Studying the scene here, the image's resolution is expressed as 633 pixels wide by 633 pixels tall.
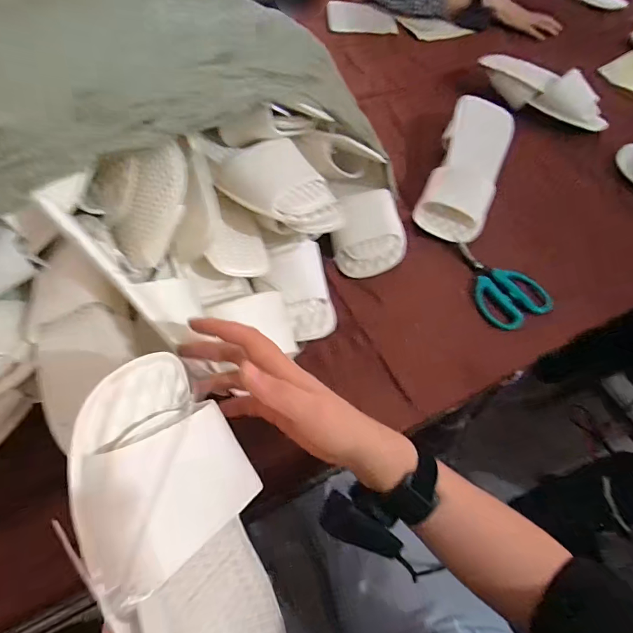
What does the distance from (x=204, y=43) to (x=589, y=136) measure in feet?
2.176

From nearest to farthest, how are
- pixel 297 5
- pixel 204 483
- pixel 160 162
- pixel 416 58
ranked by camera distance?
pixel 204 483 < pixel 160 162 < pixel 416 58 < pixel 297 5

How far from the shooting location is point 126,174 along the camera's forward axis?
1.289 ft

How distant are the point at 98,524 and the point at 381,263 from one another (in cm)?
43.9

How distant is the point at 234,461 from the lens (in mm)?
276

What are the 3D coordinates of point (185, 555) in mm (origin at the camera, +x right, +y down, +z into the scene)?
(-72, 130, 224)

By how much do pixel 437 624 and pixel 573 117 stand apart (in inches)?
34.40

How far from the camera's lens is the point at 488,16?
0.983 m

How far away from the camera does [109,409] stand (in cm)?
23.3

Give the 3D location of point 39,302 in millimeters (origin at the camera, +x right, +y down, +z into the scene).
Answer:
(-275, -14, 408)

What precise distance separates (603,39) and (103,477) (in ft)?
4.640

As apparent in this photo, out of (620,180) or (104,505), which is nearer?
(104,505)

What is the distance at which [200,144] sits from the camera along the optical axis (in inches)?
17.63

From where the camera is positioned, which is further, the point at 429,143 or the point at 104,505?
the point at 429,143

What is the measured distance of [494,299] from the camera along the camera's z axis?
0.545 meters

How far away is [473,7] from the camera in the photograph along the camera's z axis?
1002 millimetres

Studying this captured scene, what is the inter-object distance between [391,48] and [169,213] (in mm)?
781

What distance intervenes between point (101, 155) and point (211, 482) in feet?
1.007

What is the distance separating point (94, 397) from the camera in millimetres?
226

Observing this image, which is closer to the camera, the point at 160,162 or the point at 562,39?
the point at 160,162

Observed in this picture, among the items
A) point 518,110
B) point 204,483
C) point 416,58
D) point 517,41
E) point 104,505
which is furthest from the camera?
point 517,41

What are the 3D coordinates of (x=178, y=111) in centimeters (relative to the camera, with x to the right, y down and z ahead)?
(-13.2, -19.7, 39.4)

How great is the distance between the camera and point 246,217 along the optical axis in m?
0.503
